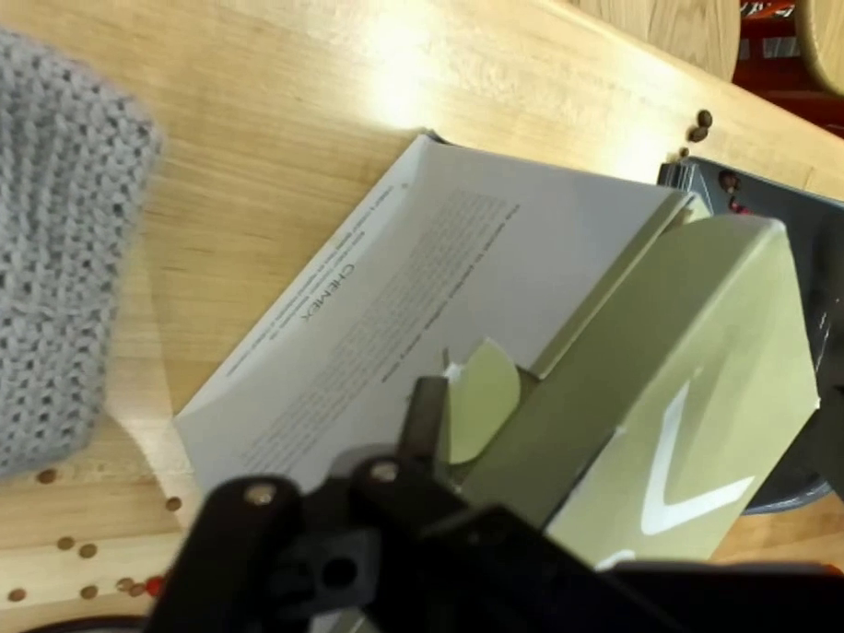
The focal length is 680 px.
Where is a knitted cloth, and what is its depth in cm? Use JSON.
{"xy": [39, 139], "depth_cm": 18.8}
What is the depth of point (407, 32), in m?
0.28
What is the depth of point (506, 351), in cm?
17.9
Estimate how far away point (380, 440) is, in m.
0.19
